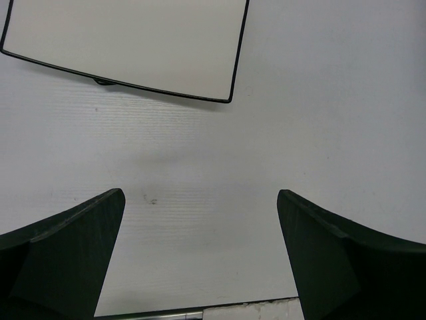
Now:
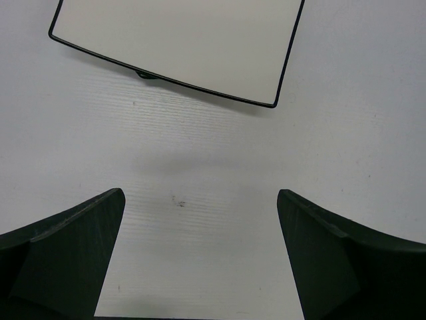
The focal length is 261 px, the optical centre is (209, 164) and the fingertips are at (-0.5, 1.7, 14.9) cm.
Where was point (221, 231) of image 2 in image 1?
[195, 224]
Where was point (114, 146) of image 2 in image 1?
[82, 152]
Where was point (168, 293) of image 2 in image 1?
[150, 287]
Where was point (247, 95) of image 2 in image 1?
[204, 93]
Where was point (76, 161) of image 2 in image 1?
[47, 170]
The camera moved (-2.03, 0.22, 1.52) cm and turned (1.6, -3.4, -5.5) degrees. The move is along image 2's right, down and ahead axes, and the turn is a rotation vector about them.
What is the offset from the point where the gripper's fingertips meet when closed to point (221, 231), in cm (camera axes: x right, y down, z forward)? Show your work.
In image 1: (195, 224)
Lens distortion: small
With the camera's turn undone = (195, 224) rotated by (-1.6, 3.4, 5.5) degrees = (204, 231)
Parallax in x = 204 − 221 = -17 px
Pixels from centre = 204 − 209 = -5 px
Depth = (focal length × move right − pixels from centre × move ahead) ÷ parallax = (261 × (-2.03) − (-5) × 1.52) ÷ (-17) = (-529.83 − (-7.6)) ÷ (-17) = -522.23 ÷ (-17) = 30.7 cm
Right of the camera = (x − centre x) × depth ÷ focal length = (221 − 209) × 30.7 ÷ 261 = 1.4 cm
Down from the camera = (y − centre y) × depth ÷ focal length = (231 − 164) × 30.7 ÷ 261 = 7.9 cm
From the fingertips = (right, down, depth) − fingertips = (1.4, 7.9, 30.7) − (-0.5, 1.7, 14.9) = (1.9, 6.2, 15.8) cm
Would the fingertips close on that exact spot? no
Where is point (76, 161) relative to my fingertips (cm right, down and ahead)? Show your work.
In image 1: (47, 170)
Lens distortion: small, but the parallax is too slight for a reliable depth
Depth ≈ 27.0 cm
Right of the camera = (x − centre x) × depth ÷ focal length = (76 − 209) × 27.0 ÷ 261 = -13.8 cm
Down from the camera = (y − centre y) × depth ÷ focal length = (161 − 164) × 27.0 ÷ 261 = -0.3 cm
From the fingertips = (right, down, depth) − fingertips = (-13.8, -0.3, 27.0) − (-0.5, 1.7, 14.9) = (-13.3, -2.0, 12.1) cm
Would the fingertips close on that exact spot? no
